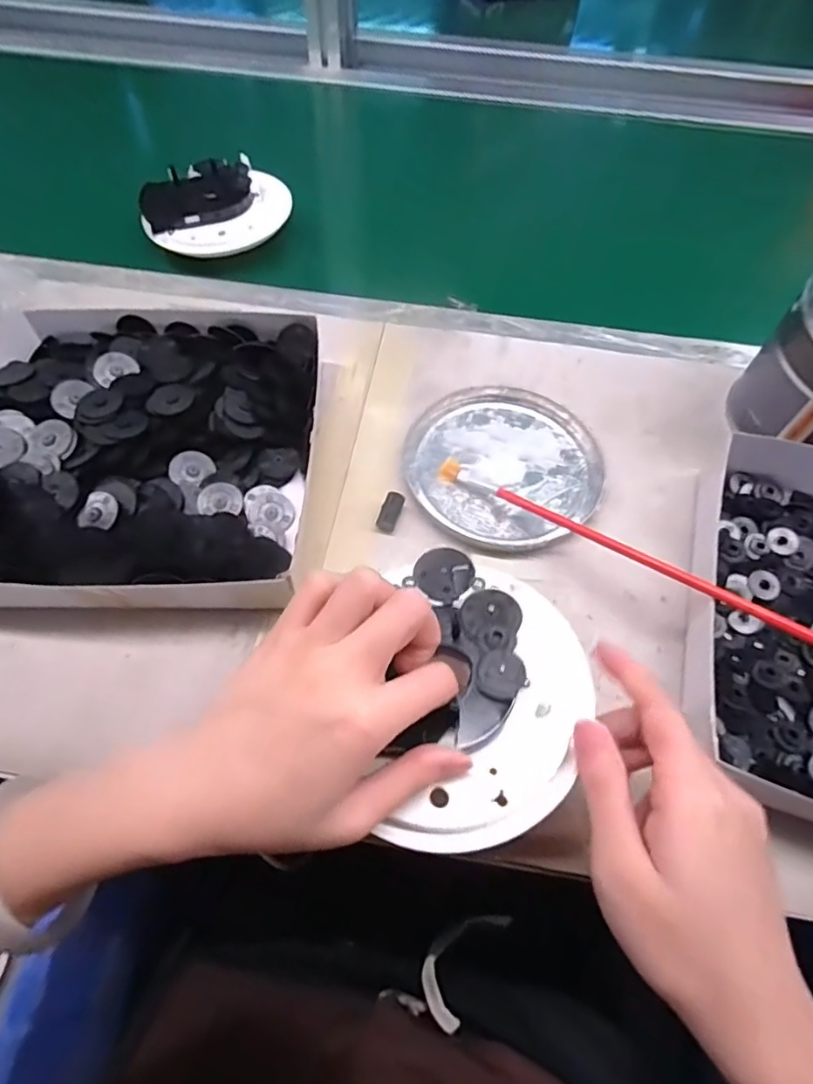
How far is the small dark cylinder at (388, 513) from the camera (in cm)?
34.5
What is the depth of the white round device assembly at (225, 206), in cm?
47.3
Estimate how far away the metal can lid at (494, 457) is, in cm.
37.1
